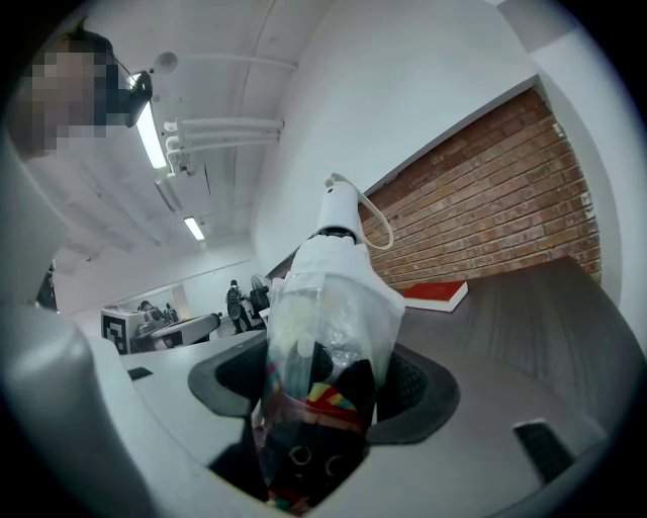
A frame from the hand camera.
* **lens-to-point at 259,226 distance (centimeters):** 362.0
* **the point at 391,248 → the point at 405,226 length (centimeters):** 20.1
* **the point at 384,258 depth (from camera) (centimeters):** 114.0
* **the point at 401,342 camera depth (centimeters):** 44.6
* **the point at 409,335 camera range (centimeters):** 45.8
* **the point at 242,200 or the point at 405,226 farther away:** point at 242,200
